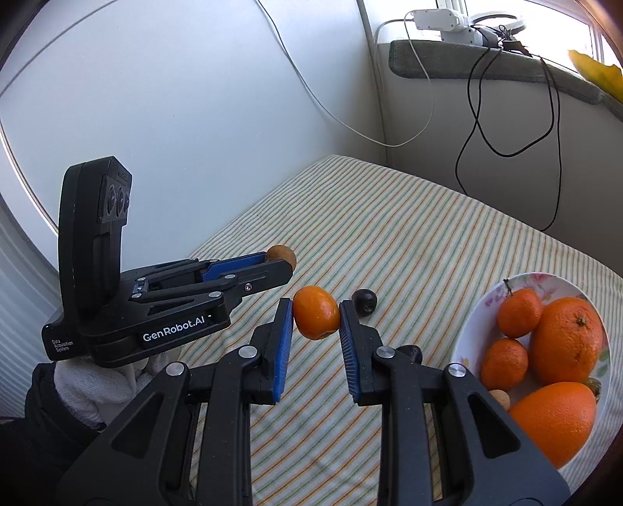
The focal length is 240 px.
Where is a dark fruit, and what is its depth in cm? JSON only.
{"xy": [365, 302], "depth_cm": 19.4}
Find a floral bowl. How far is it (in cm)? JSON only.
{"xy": [467, 335], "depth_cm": 13.3}
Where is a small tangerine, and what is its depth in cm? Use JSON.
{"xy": [316, 317], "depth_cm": 10.5}
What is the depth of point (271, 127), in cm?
33.2
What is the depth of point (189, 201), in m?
0.298
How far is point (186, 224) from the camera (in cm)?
30.9
